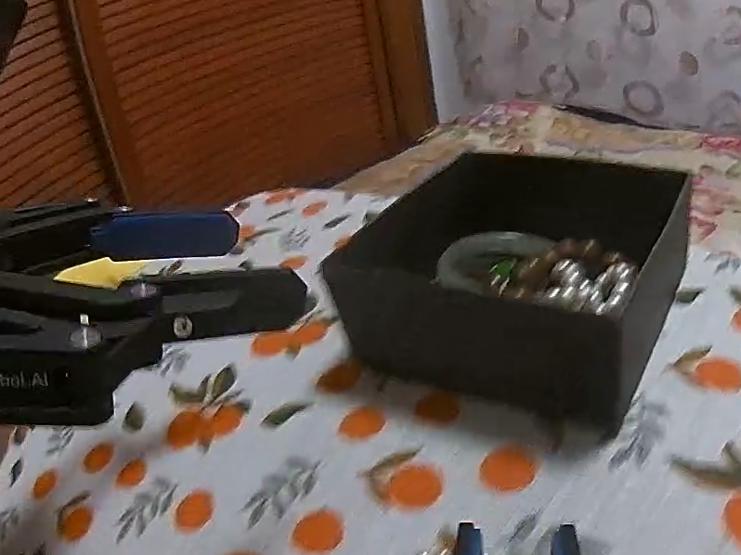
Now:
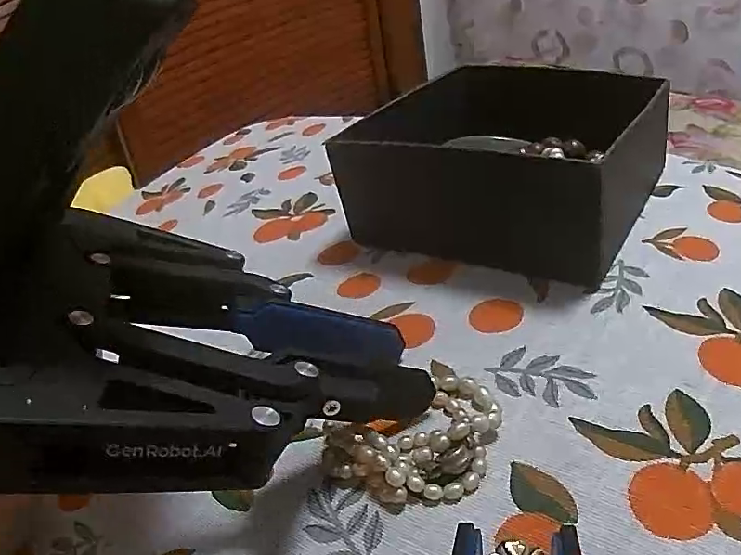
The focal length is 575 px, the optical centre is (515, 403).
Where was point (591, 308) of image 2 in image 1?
[610, 460]
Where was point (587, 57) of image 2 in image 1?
[596, 92]
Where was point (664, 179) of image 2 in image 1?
[686, 281]
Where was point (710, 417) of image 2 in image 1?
out of view
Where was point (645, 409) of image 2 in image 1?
out of view
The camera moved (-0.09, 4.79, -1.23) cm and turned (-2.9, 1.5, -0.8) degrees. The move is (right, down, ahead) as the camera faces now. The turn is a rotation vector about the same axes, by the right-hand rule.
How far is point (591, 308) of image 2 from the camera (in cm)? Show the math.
In image 1: (610, 460)
Lens distortion: small
Without the rotation = (610, 460) rotated by (2.9, -1.5, 0.8) degrees = (594, 432)
Disparity in y = 432 − 308 = 124 px
Pixels from centre = 432 − 403 = 29 px
Depth = (focal length × move down − pixels from centre × move ahead) ÷ disparity = (575 × 4.79 − 29 × (-1.23)) ÷ 124 = (2754.25 − (-35.67)) ÷ 124 = 2789.92 ÷ 124 = 22.5 cm
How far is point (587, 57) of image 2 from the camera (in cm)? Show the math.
In image 1: (596, 92)
Lens distortion: too large to triangulate
Estimated depth ≈ 187.2 cm
